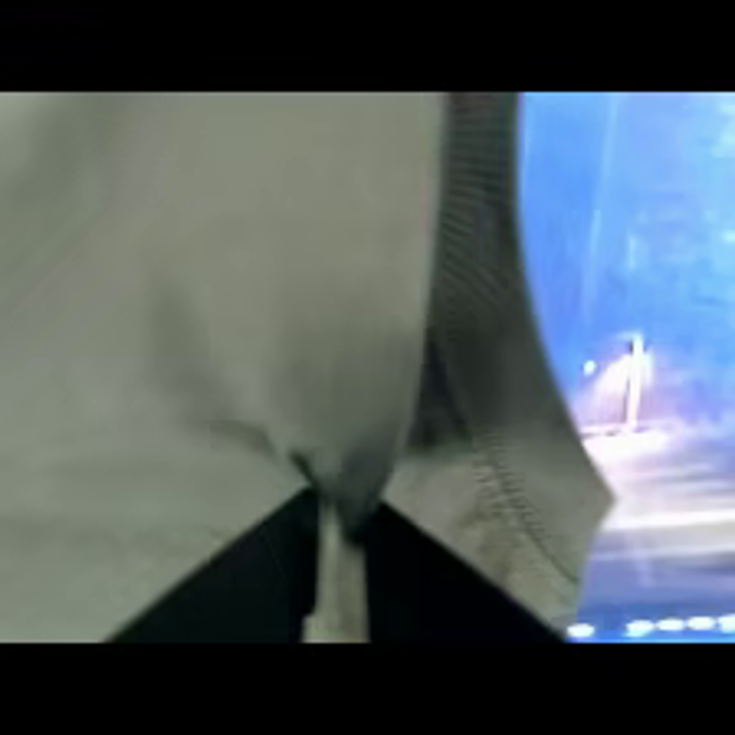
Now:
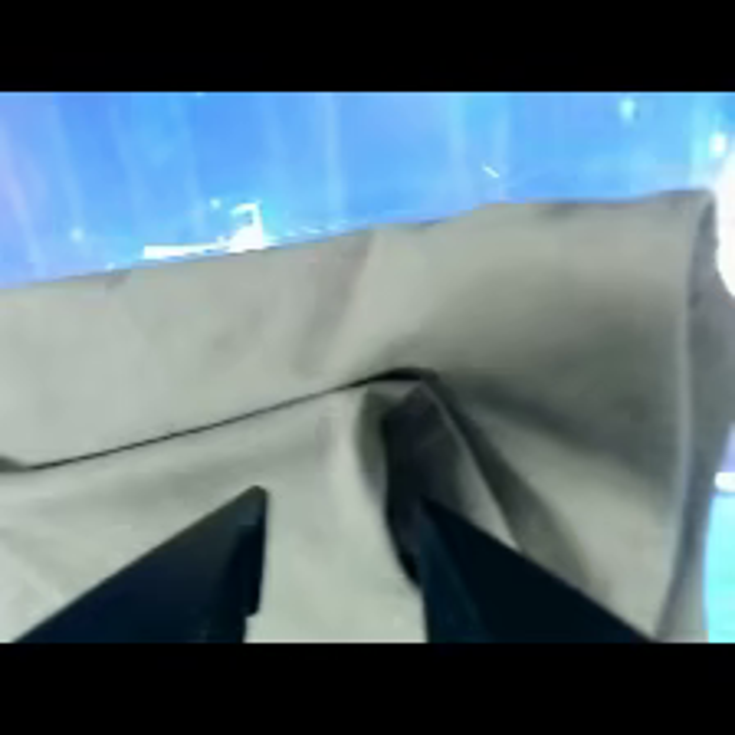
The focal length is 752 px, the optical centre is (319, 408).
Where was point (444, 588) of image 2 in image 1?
on the gripper
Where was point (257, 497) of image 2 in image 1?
on the gripper
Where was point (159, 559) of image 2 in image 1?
on the gripper
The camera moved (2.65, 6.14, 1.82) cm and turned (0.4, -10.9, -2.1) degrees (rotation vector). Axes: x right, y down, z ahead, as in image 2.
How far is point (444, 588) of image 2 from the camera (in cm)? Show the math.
Same point in image 1: it moves with the camera, so can't triangulate
Depth ≈ 13.5 cm
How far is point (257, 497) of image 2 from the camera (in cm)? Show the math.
Same point in image 1: it moves with the camera, so can't triangulate
Depth ≈ 15.9 cm
